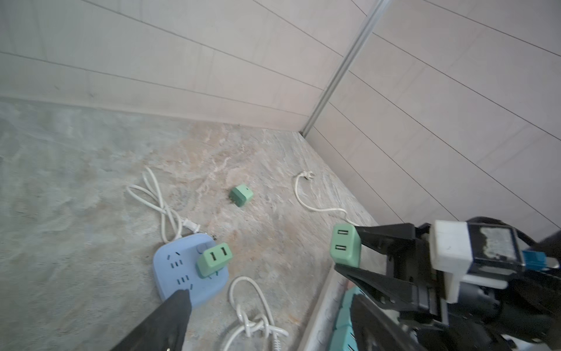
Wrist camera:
If the right side of the image is trimmed away right up to the gripper, is the light green plug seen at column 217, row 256 removed?

no

If you were aiming the camera, would you swing it left or right to put the blue socket block seen at column 176, row 274 dead centre?

left

To close the horizontal gap between the light green plug and the gripper by moving only the light green plug, should it be shifted left or right?

right

